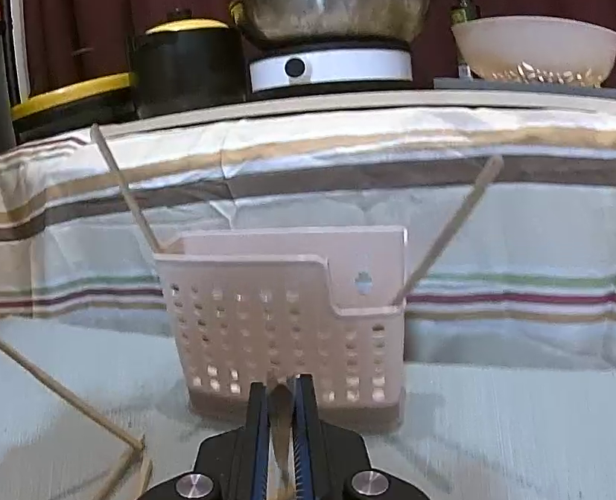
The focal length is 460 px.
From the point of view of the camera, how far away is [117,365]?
446mm

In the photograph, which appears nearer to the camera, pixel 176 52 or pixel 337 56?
pixel 337 56

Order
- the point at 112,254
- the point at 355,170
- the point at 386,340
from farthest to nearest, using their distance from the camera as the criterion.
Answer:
the point at 112,254 > the point at 355,170 > the point at 386,340

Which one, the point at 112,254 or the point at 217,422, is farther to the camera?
the point at 112,254

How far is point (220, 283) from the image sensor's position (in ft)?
1.035

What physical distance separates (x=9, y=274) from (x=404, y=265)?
0.748 metres

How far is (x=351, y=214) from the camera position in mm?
490

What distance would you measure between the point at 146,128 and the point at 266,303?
450 mm

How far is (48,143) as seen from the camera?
2.360ft

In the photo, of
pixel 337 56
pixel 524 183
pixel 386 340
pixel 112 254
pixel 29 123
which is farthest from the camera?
pixel 29 123

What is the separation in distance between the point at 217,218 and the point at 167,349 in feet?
0.558

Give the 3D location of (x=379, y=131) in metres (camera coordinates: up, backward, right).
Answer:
(0.127, -0.473, 0.077)

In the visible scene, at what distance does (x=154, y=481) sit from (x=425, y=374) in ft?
0.818

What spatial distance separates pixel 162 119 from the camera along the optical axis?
633mm

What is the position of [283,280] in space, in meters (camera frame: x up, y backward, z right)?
(-0.020, -0.302, -0.016)

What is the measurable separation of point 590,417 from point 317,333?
237 millimetres

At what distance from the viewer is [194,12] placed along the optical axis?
1002mm

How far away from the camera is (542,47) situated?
0.438m

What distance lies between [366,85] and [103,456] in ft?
1.764

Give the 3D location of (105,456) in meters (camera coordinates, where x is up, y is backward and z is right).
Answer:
(-0.164, -0.311, -0.161)

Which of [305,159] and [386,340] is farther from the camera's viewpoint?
[305,159]

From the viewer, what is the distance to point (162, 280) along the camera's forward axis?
0.334 metres

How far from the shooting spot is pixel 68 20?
1.036 metres
